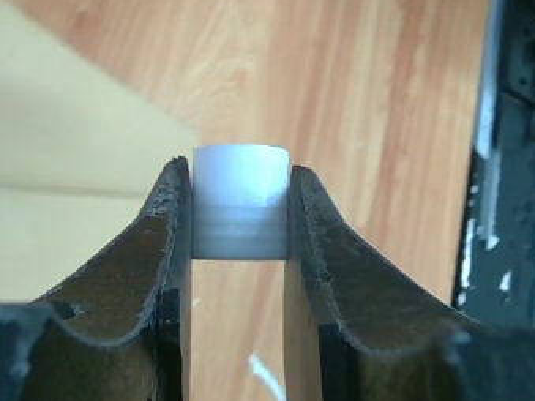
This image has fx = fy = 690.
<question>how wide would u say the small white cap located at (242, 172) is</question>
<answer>1.7 cm</answer>
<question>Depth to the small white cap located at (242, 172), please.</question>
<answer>12.1 cm</answer>
